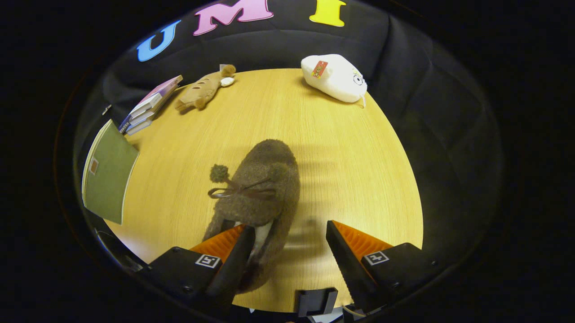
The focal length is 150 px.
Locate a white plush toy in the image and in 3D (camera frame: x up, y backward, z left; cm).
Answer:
(334, 77), at (23.1, -26.1, -9.7)

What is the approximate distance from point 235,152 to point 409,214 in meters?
0.342

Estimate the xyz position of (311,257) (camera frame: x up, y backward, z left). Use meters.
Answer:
(-0.142, -0.164, -0.027)

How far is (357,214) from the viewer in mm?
193

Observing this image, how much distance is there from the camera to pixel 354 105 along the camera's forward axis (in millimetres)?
324

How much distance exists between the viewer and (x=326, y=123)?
28.7cm

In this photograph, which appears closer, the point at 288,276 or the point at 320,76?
the point at 288,276

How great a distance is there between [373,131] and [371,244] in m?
0.273

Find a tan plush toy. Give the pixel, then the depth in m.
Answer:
[202,89], 0.308 m

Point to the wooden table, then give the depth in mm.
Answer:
(350, 148), 253 mm

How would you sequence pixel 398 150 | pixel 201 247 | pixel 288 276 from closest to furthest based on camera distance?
pixel 201 247
pixel 288 276
pixel 398 150

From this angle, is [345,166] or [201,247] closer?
[201,247]

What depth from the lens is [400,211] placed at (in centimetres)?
18.9

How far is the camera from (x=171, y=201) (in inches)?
8.04

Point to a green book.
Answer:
[108, 172]

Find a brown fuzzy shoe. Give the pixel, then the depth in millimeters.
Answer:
(265, 184), 154 millimeters

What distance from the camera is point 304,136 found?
26.8 centimetres

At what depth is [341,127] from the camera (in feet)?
0.921

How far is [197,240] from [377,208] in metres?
0.292

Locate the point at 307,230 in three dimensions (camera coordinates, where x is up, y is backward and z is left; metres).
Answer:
(-0.100, -0.185, -0.022)

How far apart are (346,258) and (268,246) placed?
0.080m

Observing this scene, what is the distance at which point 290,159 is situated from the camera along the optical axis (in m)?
0.186
